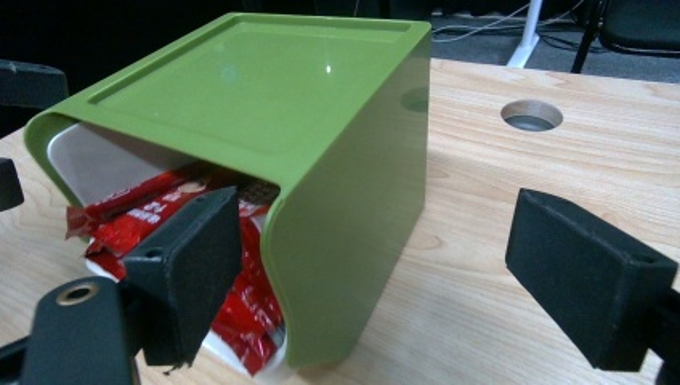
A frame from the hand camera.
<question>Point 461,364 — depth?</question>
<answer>The picture puts point 461,364 at a depth of 177mm.</answer>
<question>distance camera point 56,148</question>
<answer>The z-distance from the camera to point 56,148 is 158mm.</answer>
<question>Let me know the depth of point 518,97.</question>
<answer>Point 518,97 is at a depth of 335mm.</answer>
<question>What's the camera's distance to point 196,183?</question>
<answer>The estimated depth of point 196,183 from the camera is 184mm.</answer>
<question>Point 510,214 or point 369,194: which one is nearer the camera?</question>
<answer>Out of point 510,214 and point 369,194, closest to the camera is point 369,194.</answer>
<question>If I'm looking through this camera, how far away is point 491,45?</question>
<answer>The camera sees point 491,45 at a depth of 1730mm.</answer>
